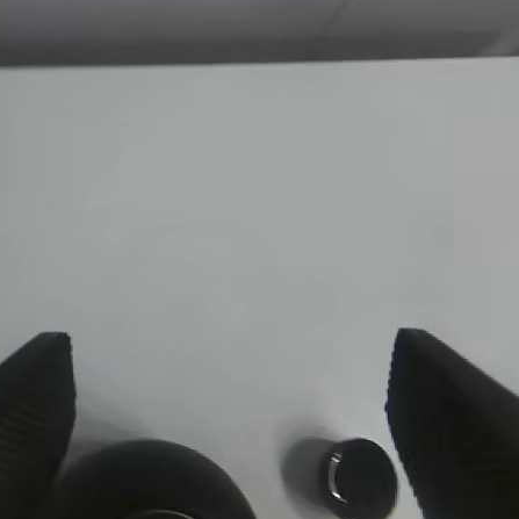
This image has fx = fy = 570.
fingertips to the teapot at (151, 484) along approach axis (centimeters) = 12
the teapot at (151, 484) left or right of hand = left
